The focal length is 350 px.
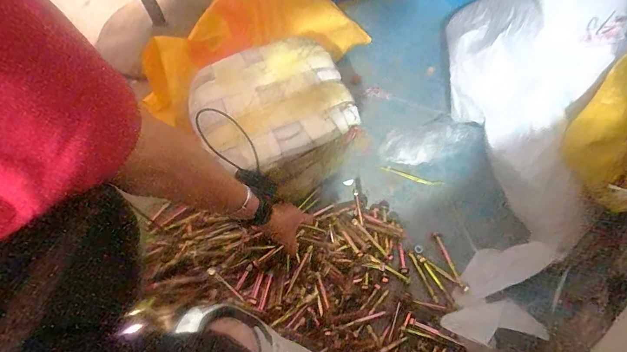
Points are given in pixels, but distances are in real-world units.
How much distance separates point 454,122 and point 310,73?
0.348m

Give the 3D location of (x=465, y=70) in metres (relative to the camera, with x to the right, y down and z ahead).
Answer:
(0.317, -0.220, 0.726)

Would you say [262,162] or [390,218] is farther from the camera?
[390,218]

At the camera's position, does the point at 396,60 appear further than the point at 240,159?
Yes

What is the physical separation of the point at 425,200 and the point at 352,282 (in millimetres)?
245

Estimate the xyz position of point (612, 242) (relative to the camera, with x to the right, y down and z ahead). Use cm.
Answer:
(53.0, 11.9, 61.7)

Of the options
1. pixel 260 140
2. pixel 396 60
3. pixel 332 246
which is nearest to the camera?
pixel 260 140

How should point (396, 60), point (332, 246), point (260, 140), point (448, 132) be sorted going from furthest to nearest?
point (396, 60) > point (448, 132) > point (332, 246) > point (260, 140)

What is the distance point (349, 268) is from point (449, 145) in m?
0.357

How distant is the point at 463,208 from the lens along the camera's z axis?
0.716 m

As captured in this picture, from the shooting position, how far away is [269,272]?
613 millimetres

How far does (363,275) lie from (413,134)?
35.2 cm

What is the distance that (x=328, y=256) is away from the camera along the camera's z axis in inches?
24.96

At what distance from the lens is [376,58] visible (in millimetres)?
1116

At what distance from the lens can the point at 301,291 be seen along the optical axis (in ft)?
1.985

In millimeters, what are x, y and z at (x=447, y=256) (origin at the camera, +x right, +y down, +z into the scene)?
(259, 156, 674)

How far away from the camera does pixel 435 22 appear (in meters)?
1.039

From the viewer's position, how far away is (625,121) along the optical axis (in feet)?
1.909

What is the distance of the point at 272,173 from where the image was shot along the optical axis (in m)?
0.630

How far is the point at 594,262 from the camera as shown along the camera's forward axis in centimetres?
63.2

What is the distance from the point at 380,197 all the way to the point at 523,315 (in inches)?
13.07

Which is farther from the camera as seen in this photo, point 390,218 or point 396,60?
point 396,60

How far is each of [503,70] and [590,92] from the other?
0.488 ft
